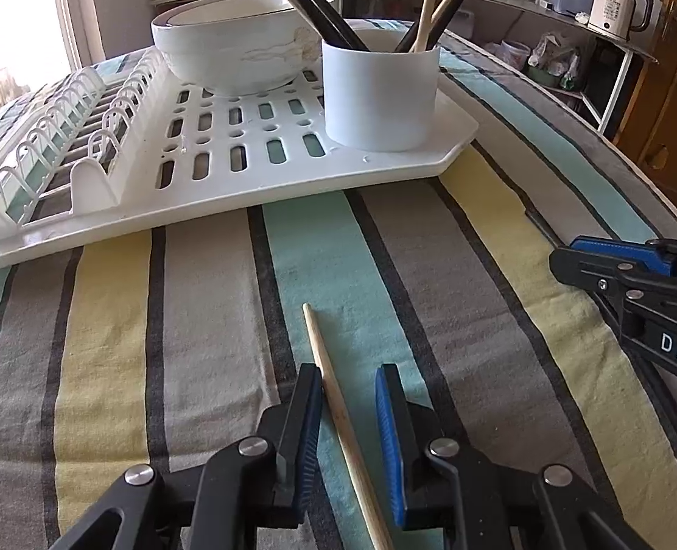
The front-to-back separation from the point at column 605, row 199 back to the point at column 182, row 106 is 2.1 inches.
Between the point at column 484, row 270 and the point at column 120, row 348, the distance is 6.5 inches.
The distance from the camera to the point at column 462, row 305 comes out to 6.0 inches.
The distance of the point at column 462, row 305 from the point at column 44, row 310 is about 7.9 inches.
The distance from the camera to the point at column 44, row 310 is 5.7 inches.
Relative to the camera, the point at column 454, row 335 sits at a depth of 5.7 inches.
Measured in 3D, the distance from the point at column 605, row 199 to the point at column 454, row 335 is 7.0 inches.
